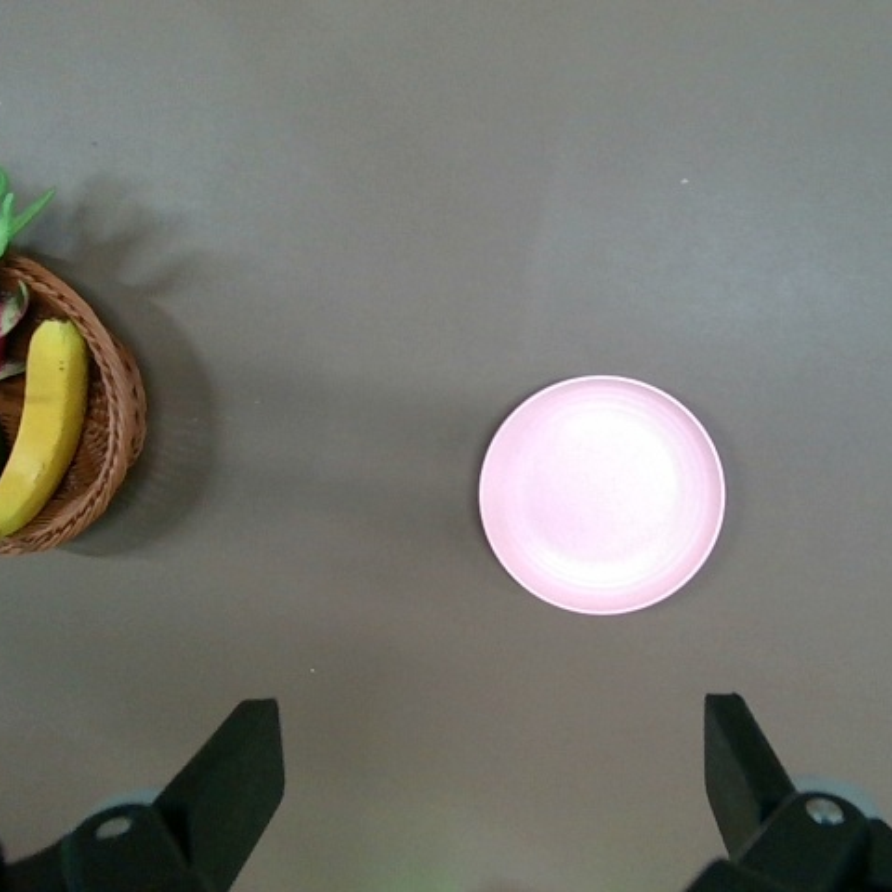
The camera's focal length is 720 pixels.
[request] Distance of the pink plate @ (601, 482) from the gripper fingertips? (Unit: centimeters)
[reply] 43.5
